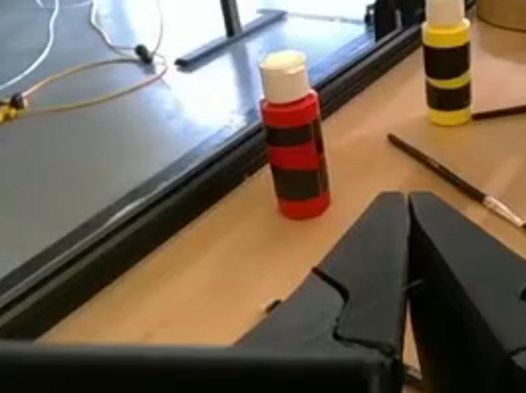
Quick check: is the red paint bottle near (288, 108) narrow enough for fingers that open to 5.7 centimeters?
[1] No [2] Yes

[2] Yes

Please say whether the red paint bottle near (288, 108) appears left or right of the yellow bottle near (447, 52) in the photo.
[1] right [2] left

[2] left

